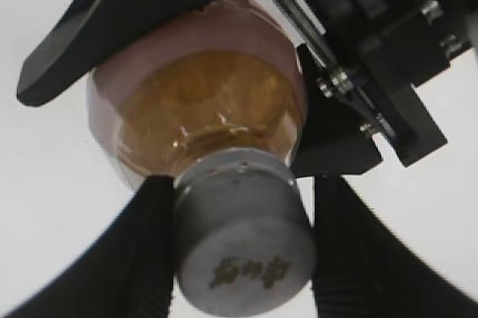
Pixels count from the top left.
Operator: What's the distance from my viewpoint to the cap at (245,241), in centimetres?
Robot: 10.4
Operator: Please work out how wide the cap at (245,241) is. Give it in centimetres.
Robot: 2.7
